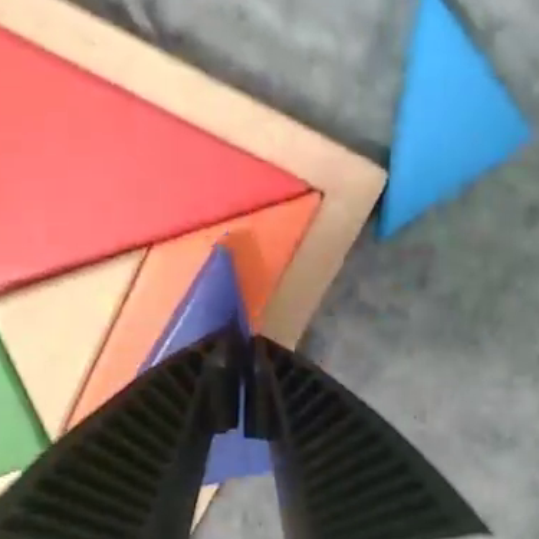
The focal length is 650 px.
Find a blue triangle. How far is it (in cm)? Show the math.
Pixel: (447, 118)
Opposite edges: (396, 109), (528, 129)
Size in pixels = √((528 - 396)² + (129 - 109)²) = 134 px
Physical size ≈ 2.5 cm
Distance from the camera = focal length · physical size / size in pixels = 650 · 2.5 / 134 = 12.1 cm
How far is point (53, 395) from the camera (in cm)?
14.1
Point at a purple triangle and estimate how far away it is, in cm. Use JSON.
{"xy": [206, 301], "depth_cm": 12.8}
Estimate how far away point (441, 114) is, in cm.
12.1
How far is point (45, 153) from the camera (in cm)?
12.3
